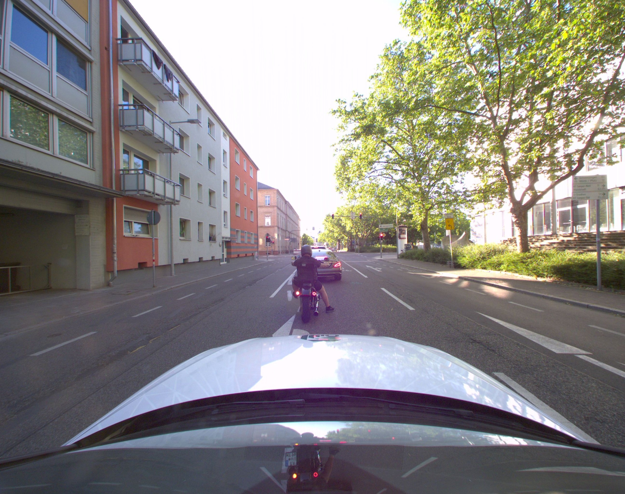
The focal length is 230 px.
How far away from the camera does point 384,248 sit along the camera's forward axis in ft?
171

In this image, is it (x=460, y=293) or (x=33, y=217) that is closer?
(x=460, y=293)

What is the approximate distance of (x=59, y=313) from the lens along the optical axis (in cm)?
603

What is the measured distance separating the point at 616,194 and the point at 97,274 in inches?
1299

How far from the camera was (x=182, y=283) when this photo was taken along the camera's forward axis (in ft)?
35.4

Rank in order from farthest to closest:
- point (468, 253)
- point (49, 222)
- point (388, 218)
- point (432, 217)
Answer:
point (388, 218) > point (432, 217) > point (468, 253) > point (49, 222)

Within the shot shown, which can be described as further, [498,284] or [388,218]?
[388,218]

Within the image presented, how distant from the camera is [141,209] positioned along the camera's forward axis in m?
11.2

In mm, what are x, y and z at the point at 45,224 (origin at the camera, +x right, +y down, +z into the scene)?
(-10542, -811, 9087)

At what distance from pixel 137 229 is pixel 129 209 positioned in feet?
3.44

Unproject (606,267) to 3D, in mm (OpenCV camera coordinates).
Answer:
(9179, 691, 7414)

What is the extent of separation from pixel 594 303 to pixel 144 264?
1651 centimetres

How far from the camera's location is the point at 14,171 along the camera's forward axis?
239 inches

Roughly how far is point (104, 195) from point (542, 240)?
26433 mm

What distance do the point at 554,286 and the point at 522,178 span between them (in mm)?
6656

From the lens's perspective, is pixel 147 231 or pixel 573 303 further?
pixel 147 231

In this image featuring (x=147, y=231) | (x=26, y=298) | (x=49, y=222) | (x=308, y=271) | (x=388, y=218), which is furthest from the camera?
(x=388, y=218)

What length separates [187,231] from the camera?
15.4 meters

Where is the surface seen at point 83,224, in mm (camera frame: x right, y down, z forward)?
(-8871, -787, 8876)

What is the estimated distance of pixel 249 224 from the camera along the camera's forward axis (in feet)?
92.6

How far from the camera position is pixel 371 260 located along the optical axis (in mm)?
25012

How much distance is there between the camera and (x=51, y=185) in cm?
740

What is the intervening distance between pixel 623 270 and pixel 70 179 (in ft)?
55.7
